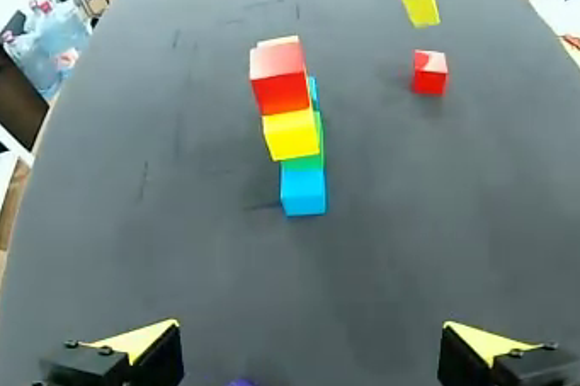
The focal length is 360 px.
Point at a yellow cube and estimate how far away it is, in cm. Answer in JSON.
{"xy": [290, 133], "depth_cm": 21.0}
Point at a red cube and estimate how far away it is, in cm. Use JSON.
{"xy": [431, 65], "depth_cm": 30.3}
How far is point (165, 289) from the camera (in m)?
0.259
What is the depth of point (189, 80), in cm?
37.2
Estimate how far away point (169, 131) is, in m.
0.337
